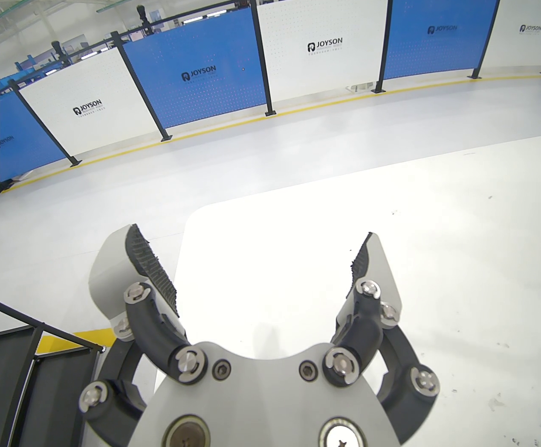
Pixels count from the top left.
I need the actual distance from pixel <71, 257> to pixel <212, 435>, not the on-screen one.
Answer:
Around 2.16 m.
What distance separates pixel <408, 375> from the camera?
Answer:
Somewhere near 0.07 m.
For pixel <223, 45> and pixel <212, 435>, which is farther from the camera?
Answer:
Probably pixel <223, 45>.
How far into the scene is pixel <308, 20>, counting from the camera?
Answer:
About 2.00 m from the camera.
How far away does pixel <258, 112> sit from the point where this was shot?
Answer:
2.55 m, roughly.
ok so pixel <71, 257> and pixel <463, 66>, which one is further away from the camera in this shot
Answer:
Looks like pixel <463, 66>.
what's the real distance pixel <408, 375> to pixel <258, 112>
Answer:
I get 2.88 m.
